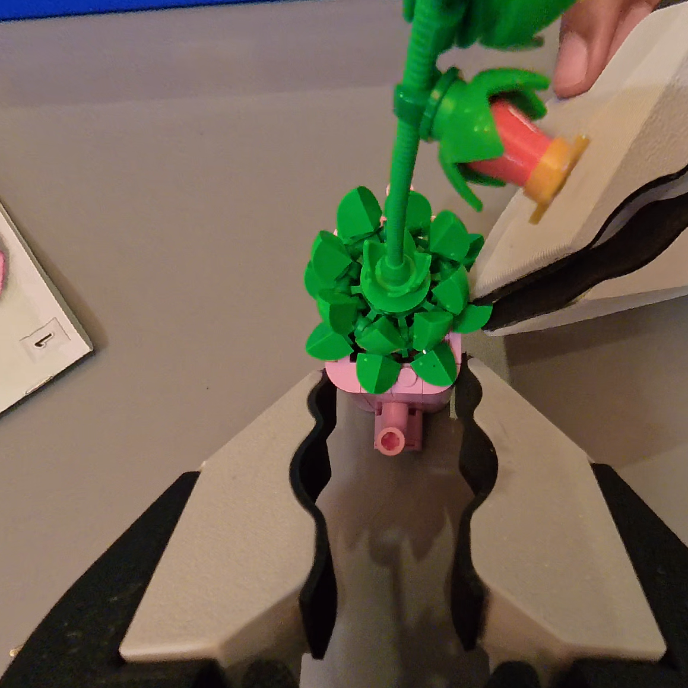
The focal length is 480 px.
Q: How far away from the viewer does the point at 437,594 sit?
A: ~136 millimeters
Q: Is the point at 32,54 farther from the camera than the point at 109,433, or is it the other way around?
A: the point at 32,54
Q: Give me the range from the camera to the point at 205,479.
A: ~92 millimeters
